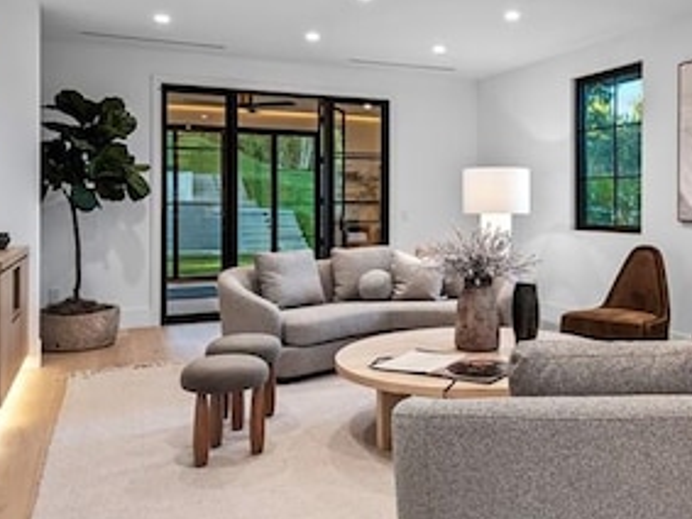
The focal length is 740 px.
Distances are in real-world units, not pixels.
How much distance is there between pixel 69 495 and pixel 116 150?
3.63m

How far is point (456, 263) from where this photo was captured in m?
3.63

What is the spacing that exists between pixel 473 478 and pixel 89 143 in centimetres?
539

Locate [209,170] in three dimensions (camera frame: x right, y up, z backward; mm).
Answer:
(-1293, 895, -7635)

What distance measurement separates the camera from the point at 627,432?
160 cm

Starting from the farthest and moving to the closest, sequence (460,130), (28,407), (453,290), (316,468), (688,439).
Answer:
(460,130), (453,290), (28,407), (316,468), (688,439)

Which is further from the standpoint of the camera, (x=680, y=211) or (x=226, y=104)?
(x=226, y=104)

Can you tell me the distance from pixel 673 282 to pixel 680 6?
6.64 feet

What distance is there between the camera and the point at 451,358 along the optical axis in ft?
11.4

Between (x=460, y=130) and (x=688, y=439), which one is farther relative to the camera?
(x=460, y=130)

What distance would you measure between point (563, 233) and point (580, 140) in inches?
34.6

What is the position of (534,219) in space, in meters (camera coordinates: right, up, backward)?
(1.87, 0.40, -7.06)

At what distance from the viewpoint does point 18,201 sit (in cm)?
580

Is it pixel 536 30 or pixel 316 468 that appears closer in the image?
pixel 316 468

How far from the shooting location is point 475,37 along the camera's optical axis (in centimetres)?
621

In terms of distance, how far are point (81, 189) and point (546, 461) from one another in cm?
549

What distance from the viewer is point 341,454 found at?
138 inches

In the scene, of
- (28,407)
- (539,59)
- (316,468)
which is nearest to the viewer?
(316,468)

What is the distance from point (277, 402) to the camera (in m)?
4.39

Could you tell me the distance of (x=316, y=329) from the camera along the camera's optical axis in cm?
487

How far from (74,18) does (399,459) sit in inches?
215

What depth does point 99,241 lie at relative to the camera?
721 cm

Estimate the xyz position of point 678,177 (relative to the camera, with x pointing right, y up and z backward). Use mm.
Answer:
(2468, 605, -5133)
